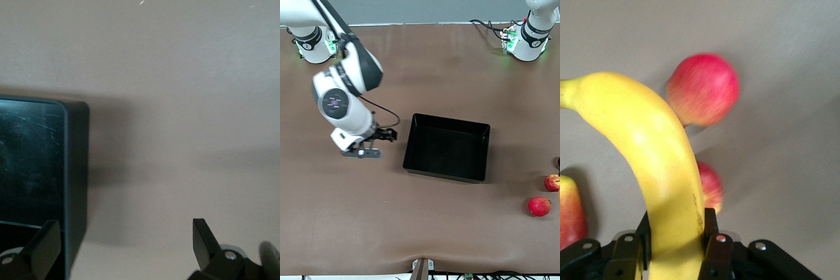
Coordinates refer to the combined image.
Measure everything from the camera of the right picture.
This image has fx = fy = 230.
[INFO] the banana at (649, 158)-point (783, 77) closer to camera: banana at (649, 158)
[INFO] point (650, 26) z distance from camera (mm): 276
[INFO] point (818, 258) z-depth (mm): 320
